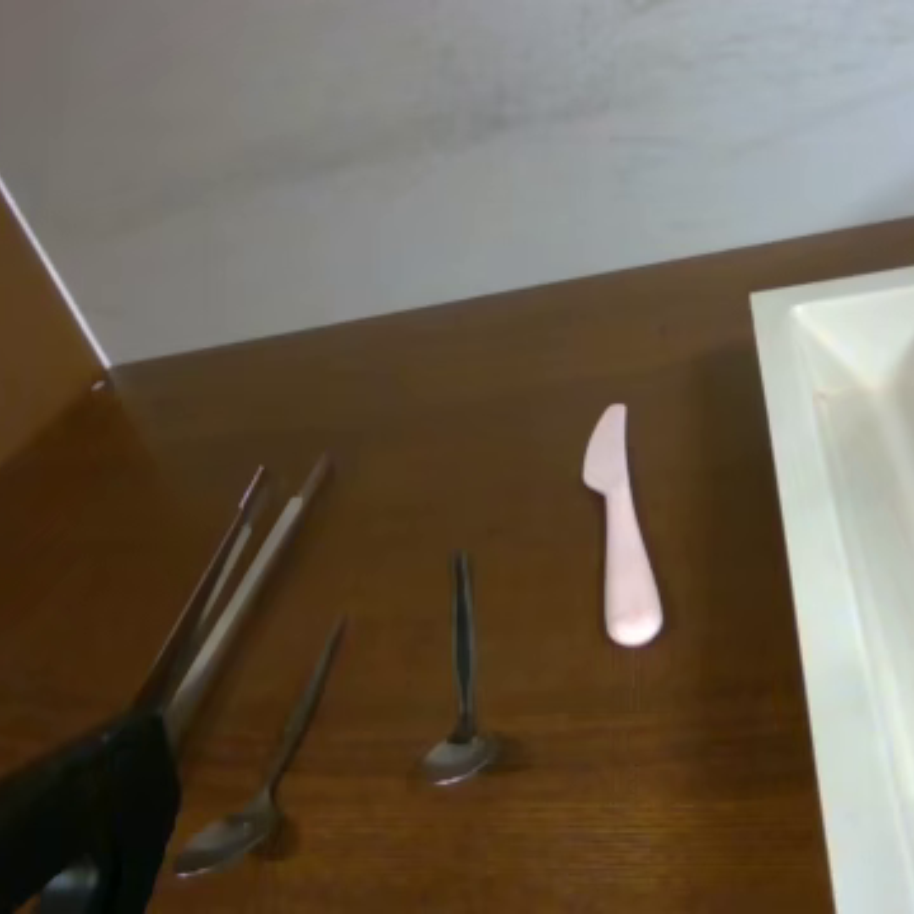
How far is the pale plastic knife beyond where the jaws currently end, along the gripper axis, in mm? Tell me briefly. Approx. 189 mm.
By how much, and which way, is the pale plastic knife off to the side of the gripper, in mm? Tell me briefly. Best guess: 24 mm to the right.
